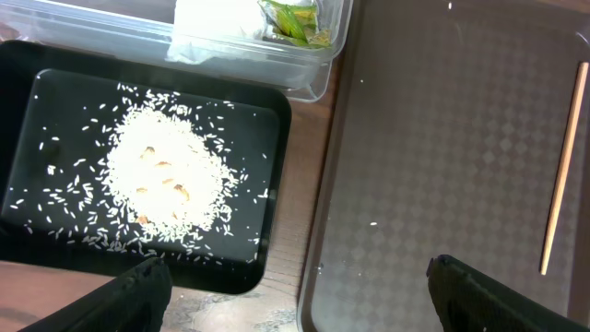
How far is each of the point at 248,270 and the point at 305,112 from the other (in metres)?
0.170

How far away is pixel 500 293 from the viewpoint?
0.066 m

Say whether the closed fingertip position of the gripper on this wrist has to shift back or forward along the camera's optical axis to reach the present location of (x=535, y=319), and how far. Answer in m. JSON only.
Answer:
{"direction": "back", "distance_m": 0.038}

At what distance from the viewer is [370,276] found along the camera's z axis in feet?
1.001

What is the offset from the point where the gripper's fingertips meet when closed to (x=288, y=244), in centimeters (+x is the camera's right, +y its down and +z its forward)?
(-0.8, 4.5, 20.8)

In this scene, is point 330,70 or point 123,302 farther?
point 330,70

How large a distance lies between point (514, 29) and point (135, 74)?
0.414 metres

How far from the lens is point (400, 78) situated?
12.74 inches

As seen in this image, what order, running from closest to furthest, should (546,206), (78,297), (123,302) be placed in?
(123,302) < (78,297) < (546,206)

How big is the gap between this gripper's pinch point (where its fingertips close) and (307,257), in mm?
216

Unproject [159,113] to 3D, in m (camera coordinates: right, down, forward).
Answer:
(-0.141, -0.054, 0.304)

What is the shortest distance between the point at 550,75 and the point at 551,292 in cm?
23.8

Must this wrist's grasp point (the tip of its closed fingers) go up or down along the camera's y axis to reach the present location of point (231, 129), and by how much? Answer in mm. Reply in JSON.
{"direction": "up", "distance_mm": 72}

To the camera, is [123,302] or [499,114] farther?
[499,114]

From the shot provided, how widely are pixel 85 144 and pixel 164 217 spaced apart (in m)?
0.109

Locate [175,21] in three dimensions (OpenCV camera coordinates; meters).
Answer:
(-0.125, -0.149, 0.305)

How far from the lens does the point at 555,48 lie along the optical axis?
0.337 metres

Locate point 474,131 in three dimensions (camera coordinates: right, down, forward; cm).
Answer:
(19.3, -3.8, 32.4)

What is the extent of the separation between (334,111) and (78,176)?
26.6 centimetres

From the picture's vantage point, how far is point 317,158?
0.312m

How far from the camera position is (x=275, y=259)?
0.988ft

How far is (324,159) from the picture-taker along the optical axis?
0.312 meters

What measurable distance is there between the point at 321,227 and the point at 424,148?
0.139 metres

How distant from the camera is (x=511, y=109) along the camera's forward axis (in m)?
0.328

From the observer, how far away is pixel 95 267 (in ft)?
0.905

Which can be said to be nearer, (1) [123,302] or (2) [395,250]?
(1) [123,302]

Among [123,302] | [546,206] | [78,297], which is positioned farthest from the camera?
[546,206]
